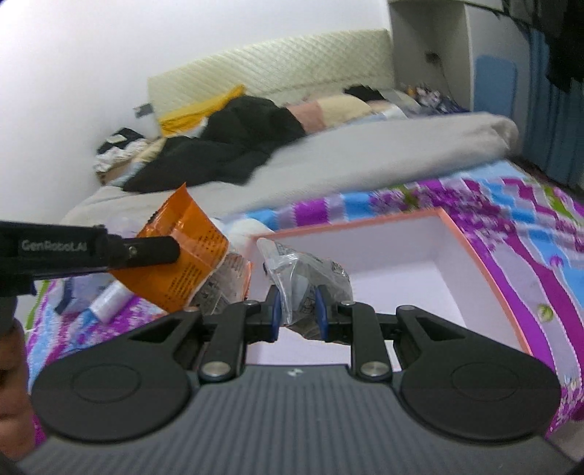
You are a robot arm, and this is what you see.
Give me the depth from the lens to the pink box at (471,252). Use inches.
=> 13.0 inches
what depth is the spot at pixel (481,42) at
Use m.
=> 1.186 meters
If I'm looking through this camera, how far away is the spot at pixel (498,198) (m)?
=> 0.545 meters
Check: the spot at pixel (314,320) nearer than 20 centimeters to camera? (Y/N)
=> Y
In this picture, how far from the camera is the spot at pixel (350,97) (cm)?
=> 117.0 centimeters
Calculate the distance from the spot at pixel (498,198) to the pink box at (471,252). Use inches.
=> 14.0 inches
